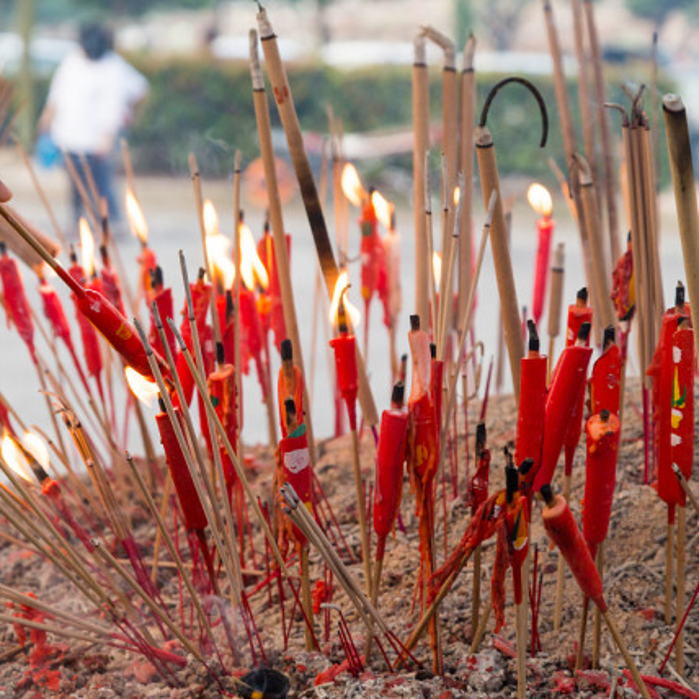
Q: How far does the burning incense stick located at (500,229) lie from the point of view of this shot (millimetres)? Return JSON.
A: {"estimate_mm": 971}
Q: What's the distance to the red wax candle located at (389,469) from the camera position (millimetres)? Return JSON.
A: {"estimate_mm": 893}
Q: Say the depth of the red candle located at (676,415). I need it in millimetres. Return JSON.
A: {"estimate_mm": 880}
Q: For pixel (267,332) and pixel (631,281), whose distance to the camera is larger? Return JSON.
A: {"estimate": "pixel (267,332)"}
